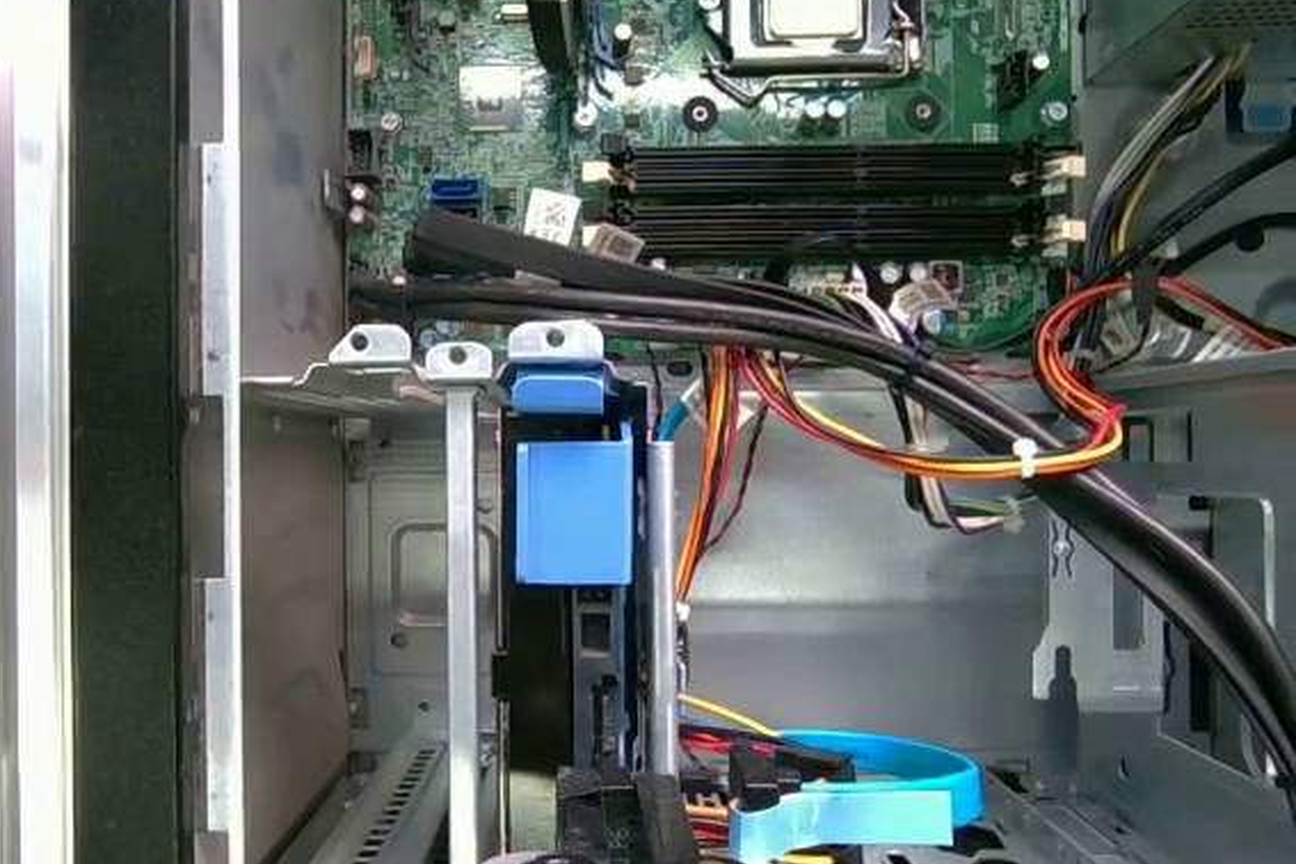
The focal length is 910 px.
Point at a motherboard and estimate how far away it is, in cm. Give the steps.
Position in the image: (744, 83)
Endpoints: (350, 121), (1070, 121)
Span in pixels = 1070 - 350 = 720 px
Physical span ≈ 24.3 cm
Distance = focal length × physical span / span in pixels = 910 × 24.3 / 720 = 30.7 cm
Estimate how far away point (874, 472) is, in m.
0.321
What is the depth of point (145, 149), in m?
0.152
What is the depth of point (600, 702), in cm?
17.0
